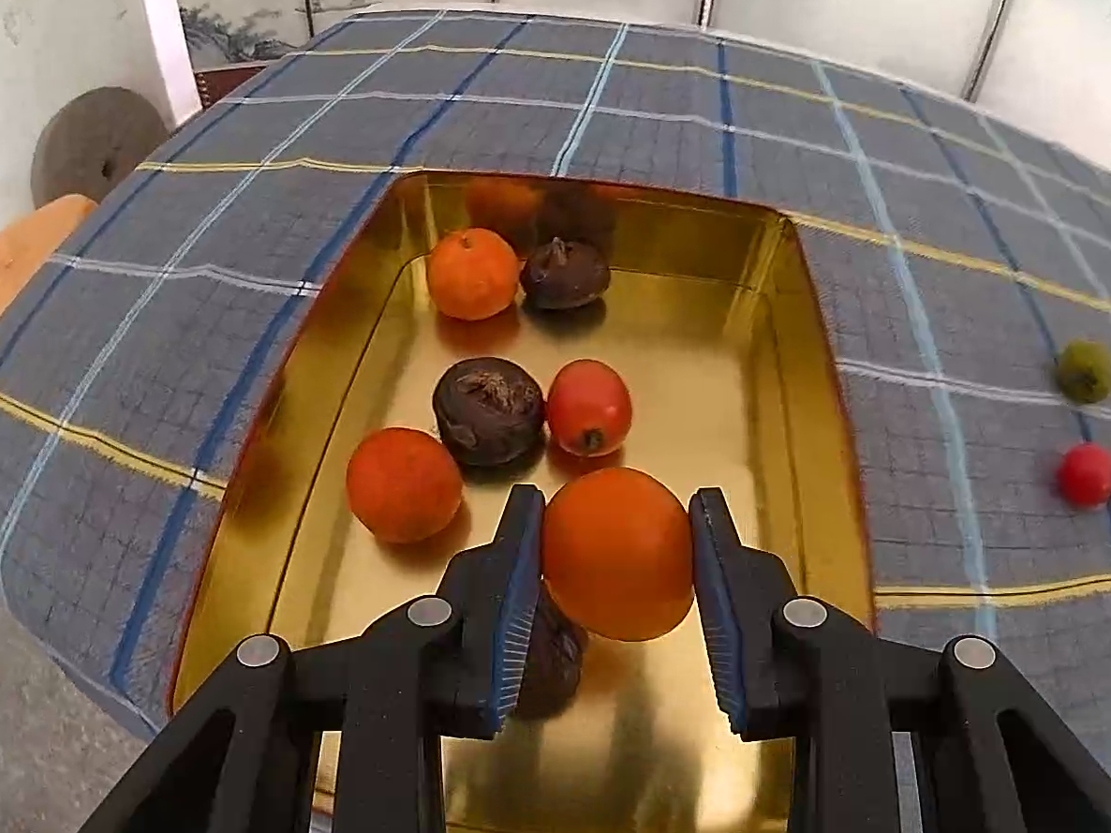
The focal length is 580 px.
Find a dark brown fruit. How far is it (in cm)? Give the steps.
Location: (488, 400)
Edges: (476, 358), (504, 463)
Span in the image = √((504 − 476)² + (463 − 358)²) = 109 px
Real span ≈ 3.7 cm
Distance from the camera = focal length × real span / span in the image = 580 × 3.7 / 109 = 19.7 cm
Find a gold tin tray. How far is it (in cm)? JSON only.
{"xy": [712, 329], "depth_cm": 25.7}
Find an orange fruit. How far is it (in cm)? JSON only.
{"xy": [618, 544], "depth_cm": 10.5}
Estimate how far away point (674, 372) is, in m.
0.24
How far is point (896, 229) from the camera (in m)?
0.33
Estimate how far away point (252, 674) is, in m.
0.06
